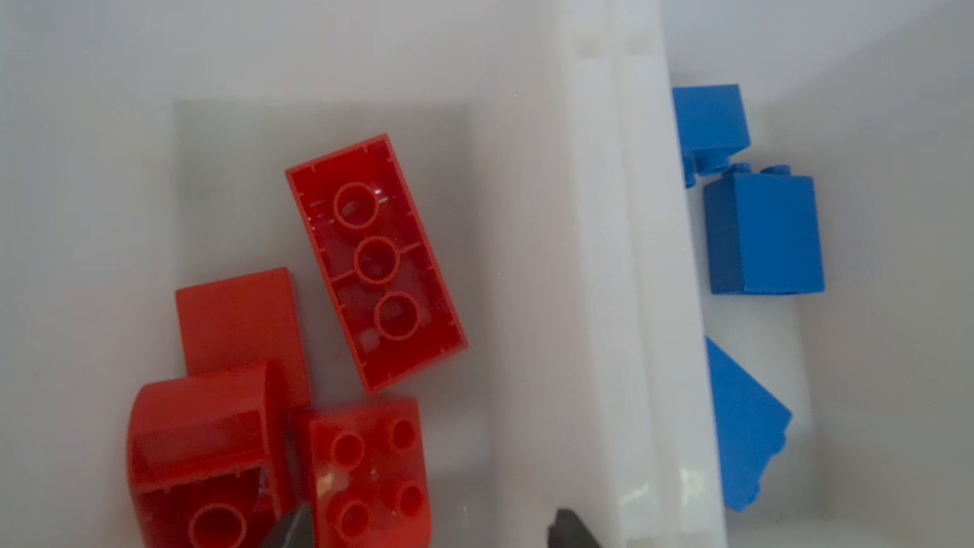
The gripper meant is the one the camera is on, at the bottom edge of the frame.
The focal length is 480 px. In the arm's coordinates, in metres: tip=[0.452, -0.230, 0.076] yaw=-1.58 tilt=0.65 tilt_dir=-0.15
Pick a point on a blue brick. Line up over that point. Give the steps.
Blue brick: at (711, 116)
Where the gripper would land: (411, 488)
Offset right in the image ≈ 0.091 m
Offset up in the image ≈ 0.101 m
Image right, in the arm's axes = (cos(yaw), sin(yaw)) = (cos(-1.58), sin(-1.58)) = (-0.009, -1.000)
Image up, in the arm's axes = (-sin(yaw), cos(yaw)) = (1.000, -0.009)
Move = offset right × image right + offset up × image up = 0.091 × (-0.009, -1.000) + 0.101 × (1.000, -0.009) = (0.100, -0.092) m
Target = tip + move = (0.452, -0.230) + (0.100, -0.092) = (0.552, -0.322) m
Length of the move = √(0.100² + (-0.092)²) = 0.136 m
Lined up before the move (within 0.02 m)? 0.136 ≥ 0.02, so no
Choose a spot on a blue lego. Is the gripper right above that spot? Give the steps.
Blue lego: at (758, 207)
Where the gripper would land: (411, 488)
Offset right in the image ≈ 0.120 m
Offset up in the image ≈ 0.080 m
Image right, in the arm's axes = (cos(yaw), sin(yaw)) = (cos(-1.58), sin(-1.58)) = (-0.009, -1.000)
Image up, in the arm's axes = (-sin(yaw), cos(yaw)) = (1.000, -0.009)
Move = offset right × image right + offset up × image up = 0.120 × (-0.009, -1.000) + 0.080 × (1.000, -0.009) = (0.079, -0.121) m
Target = tip + move = (0.452, -0.230) + (0.079, -0.121) = (0.531, -0.351) m
Length of the move = √(0.079² + (-0.121)²) = 0.145 m
Lined up (within 0.02 m)? 0.145 ≥ 0.02, so no
